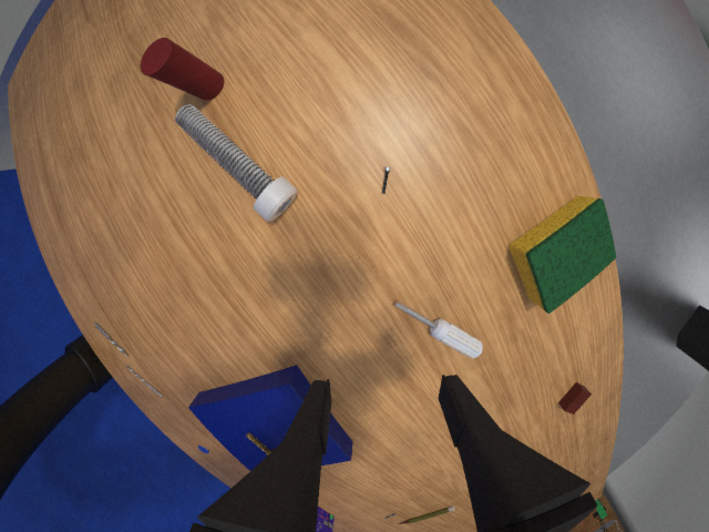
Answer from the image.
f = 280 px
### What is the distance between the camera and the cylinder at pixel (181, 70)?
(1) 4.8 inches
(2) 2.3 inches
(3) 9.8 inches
(1) 4.8 inches

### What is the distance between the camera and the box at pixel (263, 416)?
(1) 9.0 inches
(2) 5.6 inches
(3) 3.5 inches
(1) 9.0 inches

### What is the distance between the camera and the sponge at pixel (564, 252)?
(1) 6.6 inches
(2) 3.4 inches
(1) 6.6 inches

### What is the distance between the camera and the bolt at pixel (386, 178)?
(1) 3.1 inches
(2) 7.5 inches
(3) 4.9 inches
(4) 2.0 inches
(2) 7.5 inches

